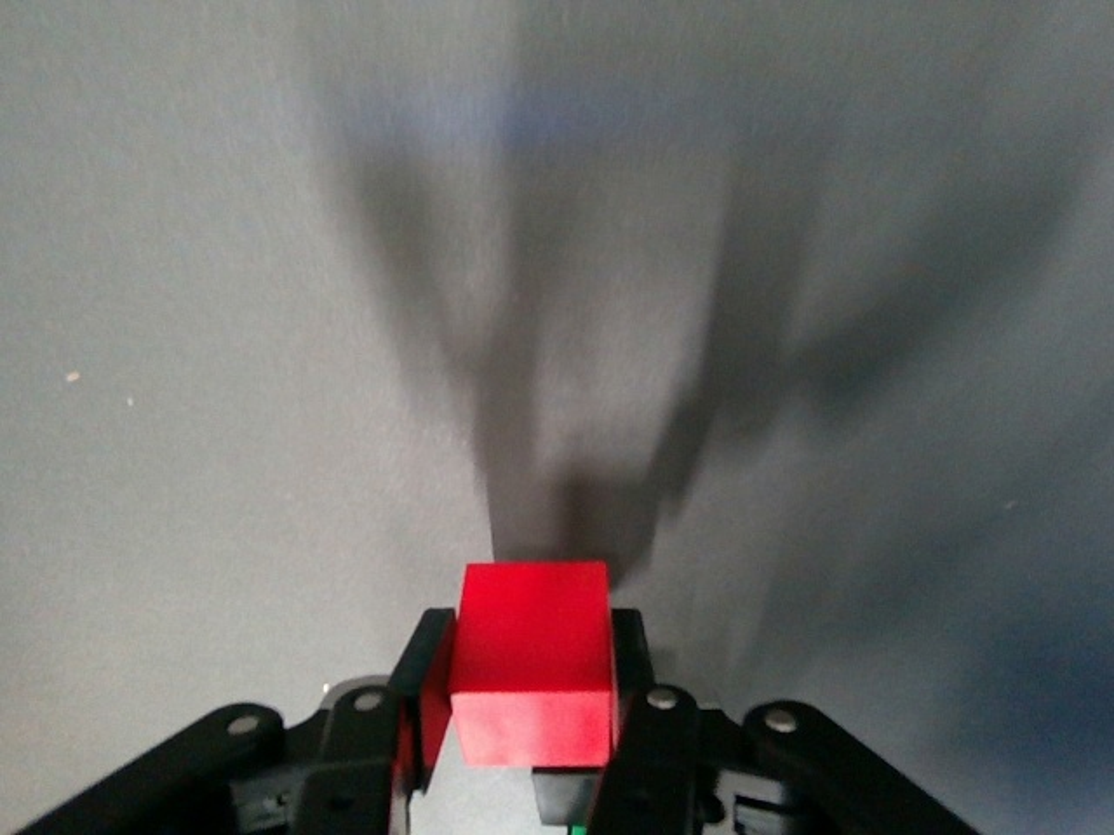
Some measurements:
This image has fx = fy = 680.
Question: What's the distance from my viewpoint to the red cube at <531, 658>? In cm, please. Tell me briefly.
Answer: The depth of the red cube at <531, 658> is 13.9 centimeters.

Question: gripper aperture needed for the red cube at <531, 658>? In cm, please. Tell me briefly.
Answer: The width across the red cube at <531, 658> works out to 3.4 centimeters.

